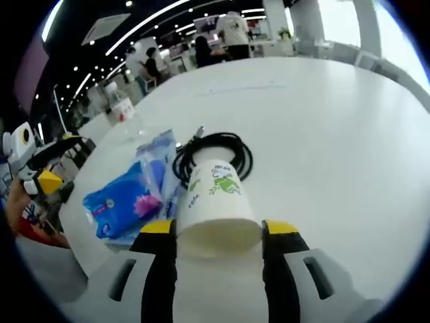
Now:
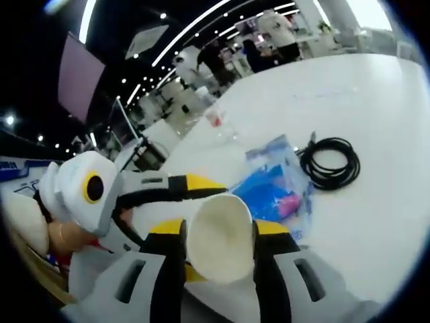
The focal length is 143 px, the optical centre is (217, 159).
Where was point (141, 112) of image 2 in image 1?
[88, 103]
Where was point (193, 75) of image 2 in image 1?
[140, 68]
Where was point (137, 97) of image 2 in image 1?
[86, 87]
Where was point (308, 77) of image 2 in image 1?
[238, 73]
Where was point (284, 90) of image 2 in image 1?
[205, 86]
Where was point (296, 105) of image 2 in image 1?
[207, 100]
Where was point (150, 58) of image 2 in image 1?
[105, 46]
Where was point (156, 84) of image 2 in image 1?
[107, 74]
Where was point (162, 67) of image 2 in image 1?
[115, 57]
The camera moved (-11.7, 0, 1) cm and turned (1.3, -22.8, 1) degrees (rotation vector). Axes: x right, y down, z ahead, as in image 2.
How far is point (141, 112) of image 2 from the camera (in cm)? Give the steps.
In image 1: (88, 103)
Lens distortion: too large to triangulate
Depth ≈ 430.5 cm
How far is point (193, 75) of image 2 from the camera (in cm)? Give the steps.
In image 1: (140, 68)
Lens distortion: too large to triangulate
Depth ≈ 295.3 cm
